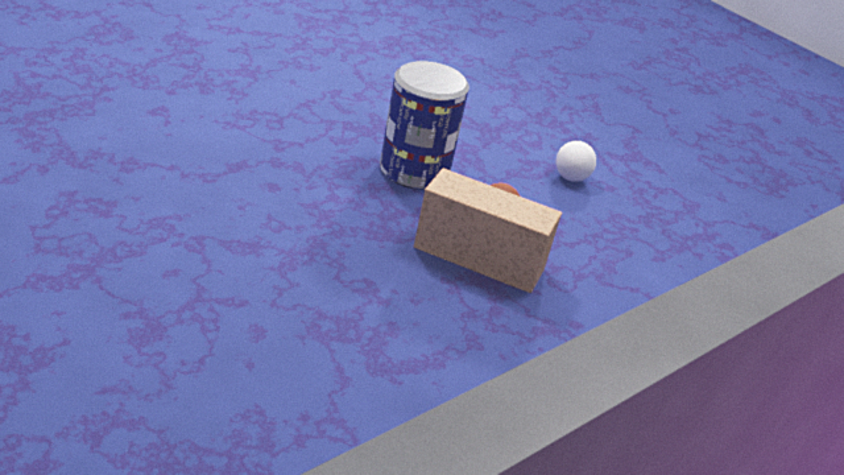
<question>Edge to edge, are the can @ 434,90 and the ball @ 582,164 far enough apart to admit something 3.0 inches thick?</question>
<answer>Yes</answer>
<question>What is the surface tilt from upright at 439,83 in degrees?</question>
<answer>Approximately 90°</answer>
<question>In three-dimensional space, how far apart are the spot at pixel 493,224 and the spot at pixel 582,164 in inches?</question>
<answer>Approximately 8.1 inches</answer>
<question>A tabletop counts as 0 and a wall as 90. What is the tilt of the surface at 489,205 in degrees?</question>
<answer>Approximately 1°</answer>
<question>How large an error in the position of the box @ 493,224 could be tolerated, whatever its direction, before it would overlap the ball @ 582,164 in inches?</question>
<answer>Approximately 6.1 inches</answer>
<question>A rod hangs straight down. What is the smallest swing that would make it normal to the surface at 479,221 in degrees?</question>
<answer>Approximately 90°</answer>
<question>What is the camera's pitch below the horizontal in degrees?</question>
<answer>Approximately 35°</answer>
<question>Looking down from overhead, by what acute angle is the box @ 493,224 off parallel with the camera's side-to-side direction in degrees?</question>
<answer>Approximately 23°</answer>
